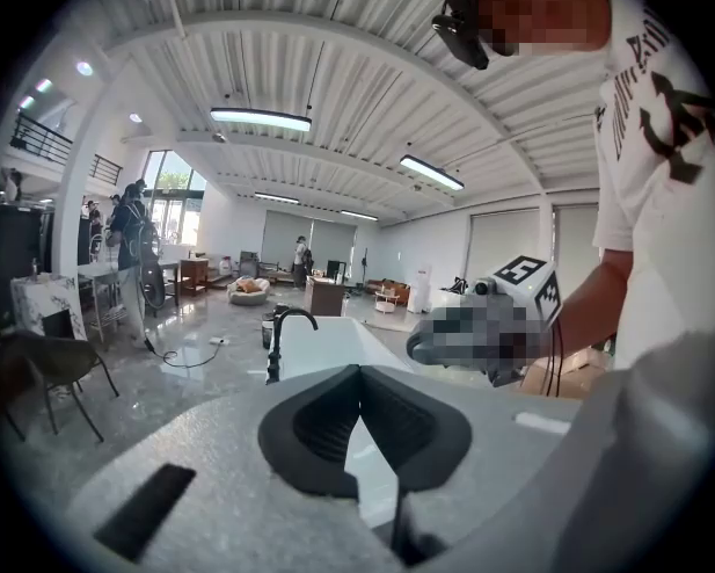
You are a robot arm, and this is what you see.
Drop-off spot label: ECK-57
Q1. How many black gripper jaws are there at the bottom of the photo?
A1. There are two black gripper jaws.

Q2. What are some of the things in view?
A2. There are black gripper jaws, a black curved faucet, a chair, tables, ceiling lights, windows and several people in a large room.

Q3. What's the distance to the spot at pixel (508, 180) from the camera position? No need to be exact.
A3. Approximately 2.2 metres.

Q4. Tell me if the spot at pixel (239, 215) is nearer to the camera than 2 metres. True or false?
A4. False.

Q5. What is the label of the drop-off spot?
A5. The drop-off spot is labelled ECK-57.

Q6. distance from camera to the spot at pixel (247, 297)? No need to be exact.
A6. Approximately 3.1 metres.

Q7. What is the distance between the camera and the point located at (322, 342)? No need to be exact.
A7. Approximately 1.6 metres.

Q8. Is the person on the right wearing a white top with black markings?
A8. Yes, it is.

